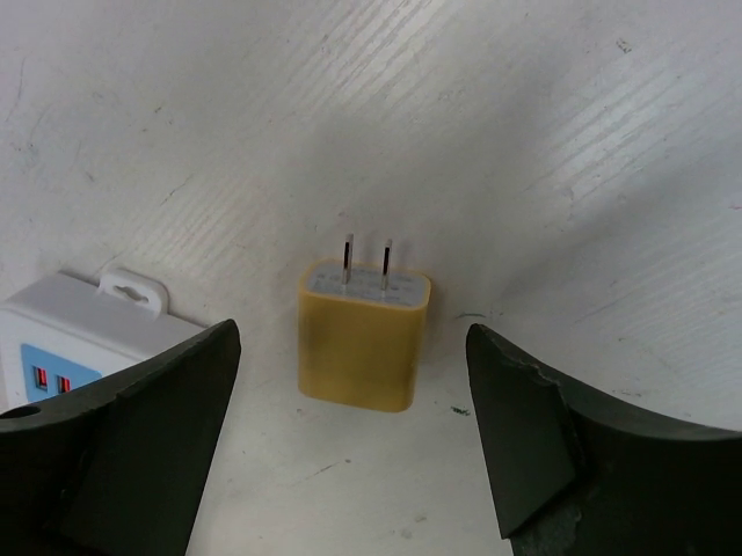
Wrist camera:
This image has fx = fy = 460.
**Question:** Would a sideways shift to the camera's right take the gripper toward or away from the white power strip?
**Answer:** away from

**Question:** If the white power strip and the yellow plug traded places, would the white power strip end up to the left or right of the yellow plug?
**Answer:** right

